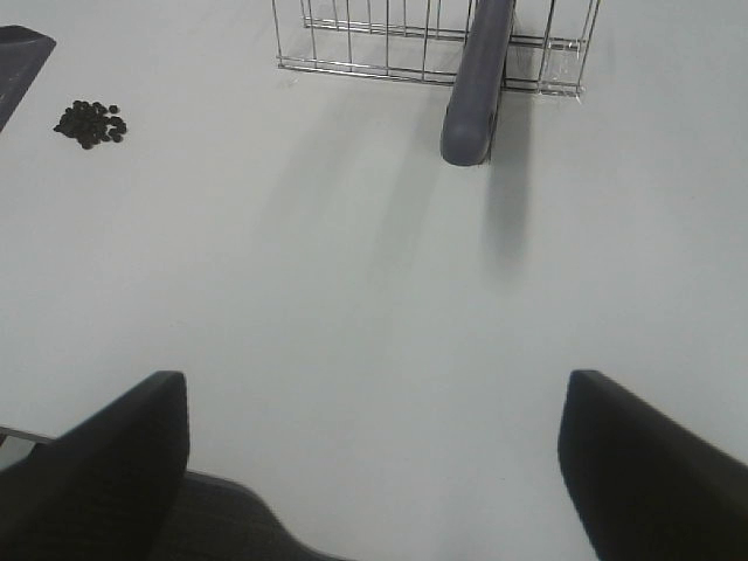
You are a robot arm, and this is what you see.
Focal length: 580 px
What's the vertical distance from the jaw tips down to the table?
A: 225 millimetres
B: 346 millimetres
A: 225 millimetres

